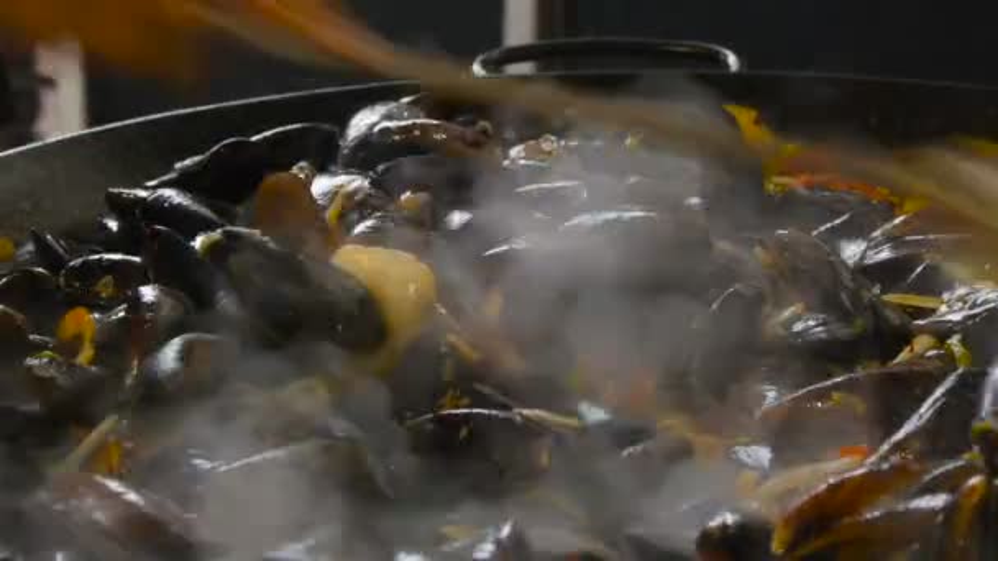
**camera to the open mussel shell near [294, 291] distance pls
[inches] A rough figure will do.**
22 in

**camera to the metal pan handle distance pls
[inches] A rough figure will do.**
32 in

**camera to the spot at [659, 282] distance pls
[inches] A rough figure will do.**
23 in

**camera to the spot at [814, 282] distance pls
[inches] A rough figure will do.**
23 in

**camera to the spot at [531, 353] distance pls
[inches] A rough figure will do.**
23 in

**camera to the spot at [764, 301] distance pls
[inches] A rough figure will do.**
23 in

